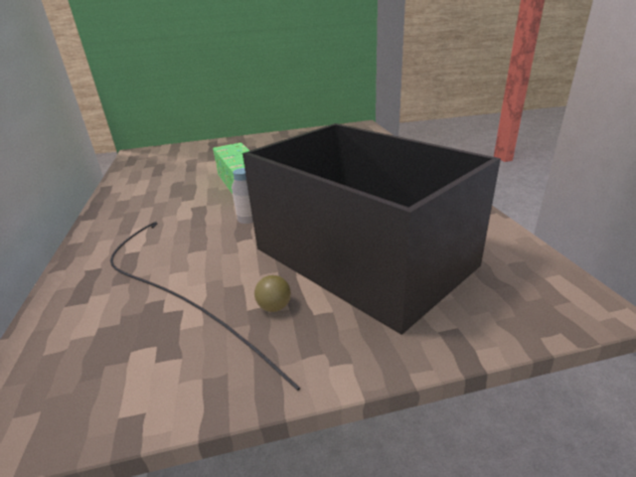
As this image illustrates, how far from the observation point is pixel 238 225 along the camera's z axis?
764mm

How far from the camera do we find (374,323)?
1.687 ft

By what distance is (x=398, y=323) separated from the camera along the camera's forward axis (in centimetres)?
48.8

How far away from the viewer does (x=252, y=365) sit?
1.529 feet

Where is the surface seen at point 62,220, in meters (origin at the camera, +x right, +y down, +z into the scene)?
(-0.597, -0.043, 0.936)

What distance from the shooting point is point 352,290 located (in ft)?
1.75

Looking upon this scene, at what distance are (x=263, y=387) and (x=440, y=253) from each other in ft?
0.85

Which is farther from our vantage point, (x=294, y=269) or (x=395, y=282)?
(x=294, y=269)

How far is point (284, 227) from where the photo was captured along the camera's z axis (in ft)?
1.95

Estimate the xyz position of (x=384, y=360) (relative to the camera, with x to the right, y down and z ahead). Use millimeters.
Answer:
(76, 140, 461)

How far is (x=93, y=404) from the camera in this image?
43.1 cm

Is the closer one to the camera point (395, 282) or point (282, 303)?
point (395, 282)

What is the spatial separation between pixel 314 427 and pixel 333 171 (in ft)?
1.50

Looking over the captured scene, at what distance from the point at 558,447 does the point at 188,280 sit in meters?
1.24

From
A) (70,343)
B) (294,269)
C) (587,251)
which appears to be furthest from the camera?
(587,251)

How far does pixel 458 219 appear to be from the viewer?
0.49 m

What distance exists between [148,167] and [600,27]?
158.4cm
